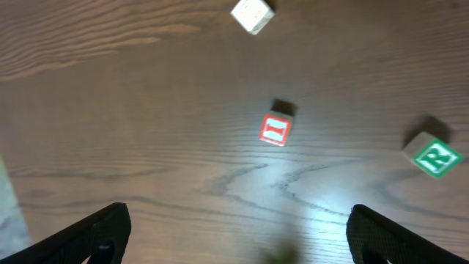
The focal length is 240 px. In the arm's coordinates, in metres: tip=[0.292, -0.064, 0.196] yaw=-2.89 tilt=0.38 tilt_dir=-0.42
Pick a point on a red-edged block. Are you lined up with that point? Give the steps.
Red-edged block: pixel (275, 128)
Going straight down, the gripper lands at: (283, 129)
Gap right in the image ≈ -0.009 m
Gap up in the image ≈ 0.000 m
Image right, in the arm's axes = (cos(yaw), sin(yaw)) = (cos(-2.89), sin(-2.89)) = (-0.969, -0.249)
Image up, in the arm's axes = (-sin(yaw), cos(yaw)) = (0.249, -0.969)
Move = gap right · image right + gap up · image up = -0.009 · (-0.969, -0.249) + 0.000 · (0.249, -0.969) = (0.009, 0.002) m
Goal = tip + move = (0.292, -0.064) + (0.009, 0.002) = (0.301, -0.062) m
Distance to move = √(0.009² + 0.002²) = 0.009 m
Lined up (within 0.02 m)? 0.009 < 0.02, so yes
